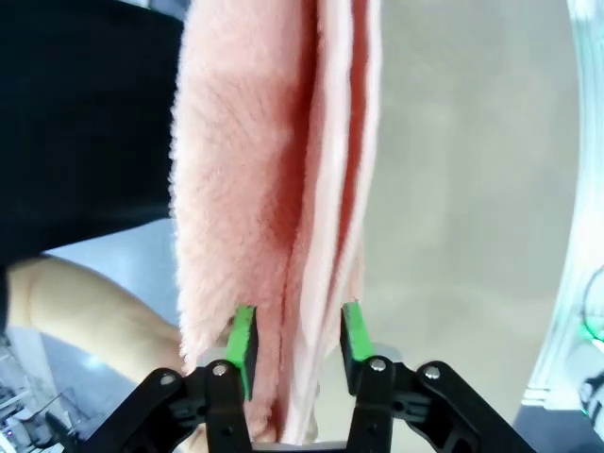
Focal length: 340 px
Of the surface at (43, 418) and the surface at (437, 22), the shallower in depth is the surface at (437, 22).
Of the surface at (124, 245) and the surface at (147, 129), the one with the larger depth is the surface at (124, 245).
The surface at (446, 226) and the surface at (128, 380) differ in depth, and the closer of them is the surface at (446, 226).
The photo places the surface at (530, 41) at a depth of 15 in.
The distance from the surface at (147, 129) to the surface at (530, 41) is 23 in.
